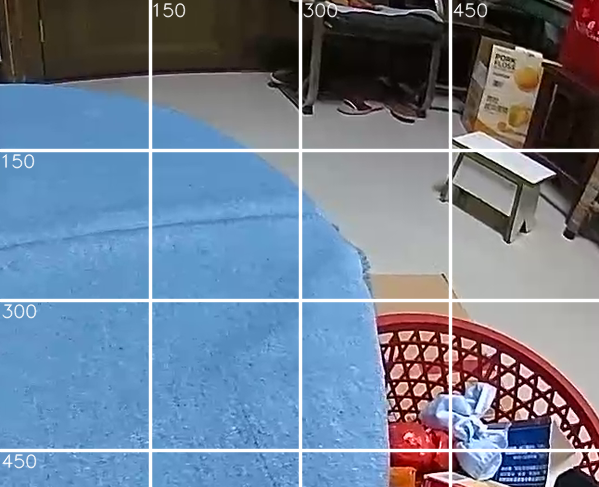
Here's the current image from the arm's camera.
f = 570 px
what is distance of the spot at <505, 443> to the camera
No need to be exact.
37 centimeters
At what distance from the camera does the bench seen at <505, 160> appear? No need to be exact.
168 centimeters
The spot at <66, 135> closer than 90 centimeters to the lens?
yes
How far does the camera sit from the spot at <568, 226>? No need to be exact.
179 centimeters
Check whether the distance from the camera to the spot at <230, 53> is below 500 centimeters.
yes
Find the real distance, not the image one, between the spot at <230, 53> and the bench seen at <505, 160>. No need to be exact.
156 centimeters
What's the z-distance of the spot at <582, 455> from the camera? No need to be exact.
36 centimeters
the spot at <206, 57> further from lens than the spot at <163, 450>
yes
